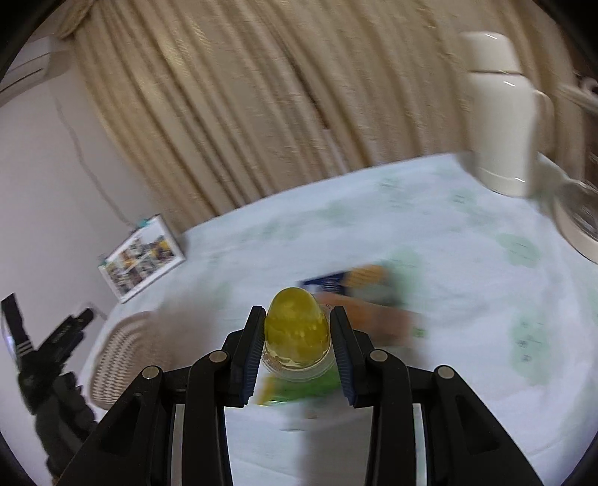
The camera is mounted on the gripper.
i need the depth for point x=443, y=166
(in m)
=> 0.341 m
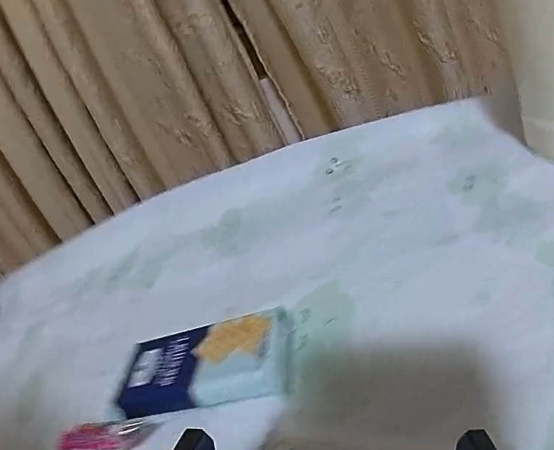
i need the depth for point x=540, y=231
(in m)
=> 0.229 m
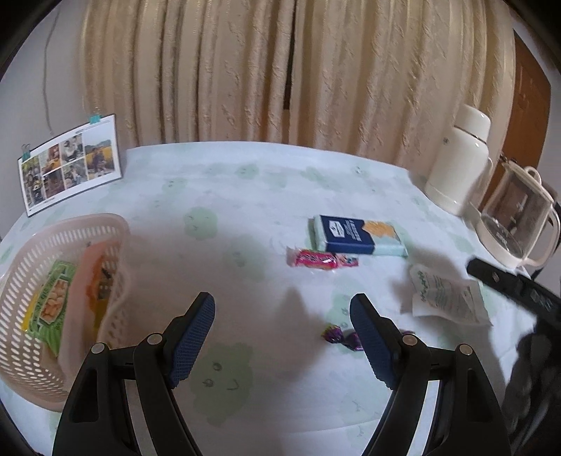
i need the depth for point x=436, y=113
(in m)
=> 0.680 m
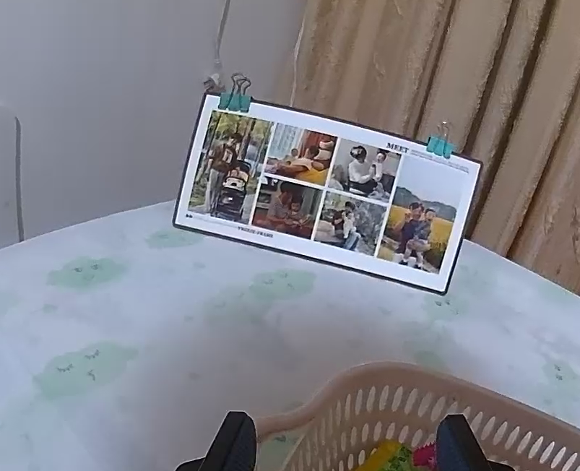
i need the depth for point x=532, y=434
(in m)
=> 0.168 m
